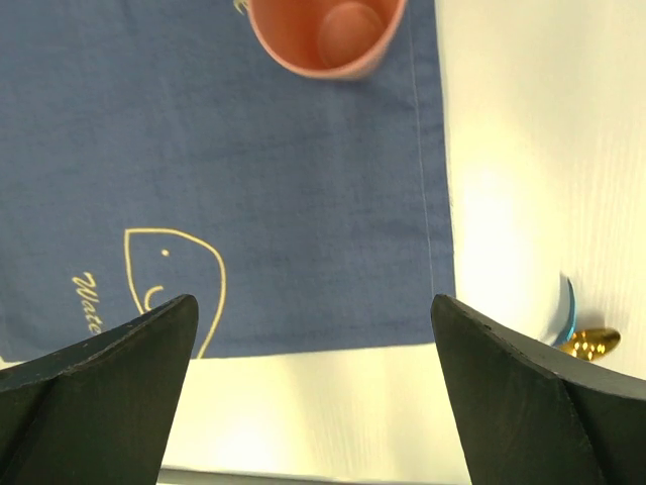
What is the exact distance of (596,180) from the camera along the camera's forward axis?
1.046 feet

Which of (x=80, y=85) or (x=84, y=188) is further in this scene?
(x=84, y=188)

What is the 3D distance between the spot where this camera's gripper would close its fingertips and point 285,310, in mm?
258

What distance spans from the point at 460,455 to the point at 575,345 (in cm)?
16.9

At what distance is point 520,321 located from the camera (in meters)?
0.362

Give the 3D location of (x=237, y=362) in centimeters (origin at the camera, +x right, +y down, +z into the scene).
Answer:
(-9.3, 12.7, 43.1)

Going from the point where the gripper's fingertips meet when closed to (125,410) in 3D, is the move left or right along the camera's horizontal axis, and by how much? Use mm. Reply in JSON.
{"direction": "left", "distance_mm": 44}

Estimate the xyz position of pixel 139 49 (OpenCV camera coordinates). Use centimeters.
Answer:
(-16.7, -18.0, 35.7)

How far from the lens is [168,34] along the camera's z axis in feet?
1.146

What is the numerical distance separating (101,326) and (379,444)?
33.8 cm

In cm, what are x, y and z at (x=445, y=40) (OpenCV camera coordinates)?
(9.8, -16.3, 31.3)

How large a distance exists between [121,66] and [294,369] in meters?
0.342

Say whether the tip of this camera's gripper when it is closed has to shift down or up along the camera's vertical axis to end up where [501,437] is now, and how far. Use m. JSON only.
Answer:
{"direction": "down", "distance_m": 0.026}

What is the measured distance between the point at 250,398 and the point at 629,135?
0.433m

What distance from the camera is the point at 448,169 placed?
33.8cm

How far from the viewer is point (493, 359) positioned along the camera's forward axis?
9.8cm

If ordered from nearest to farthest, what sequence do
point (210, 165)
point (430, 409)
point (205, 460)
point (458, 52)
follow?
point (458, 52) < point (210, 165) < point (430, 409) < point (205, 460)

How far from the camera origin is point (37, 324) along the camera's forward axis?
466 millimetres

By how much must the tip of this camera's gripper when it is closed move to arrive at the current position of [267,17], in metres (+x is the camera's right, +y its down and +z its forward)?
(-0.028, -0.153, 0.080)

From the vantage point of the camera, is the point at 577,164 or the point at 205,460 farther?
the point at 205,460

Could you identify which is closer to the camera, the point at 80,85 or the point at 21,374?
the point at 21,374

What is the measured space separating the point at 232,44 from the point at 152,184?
15.3cm

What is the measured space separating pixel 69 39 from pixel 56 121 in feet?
0.259

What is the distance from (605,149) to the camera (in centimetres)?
31.2

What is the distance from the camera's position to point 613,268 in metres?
0.334

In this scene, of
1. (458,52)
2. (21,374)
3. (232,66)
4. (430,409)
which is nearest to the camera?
(21,374)

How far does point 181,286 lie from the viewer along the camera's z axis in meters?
0.415
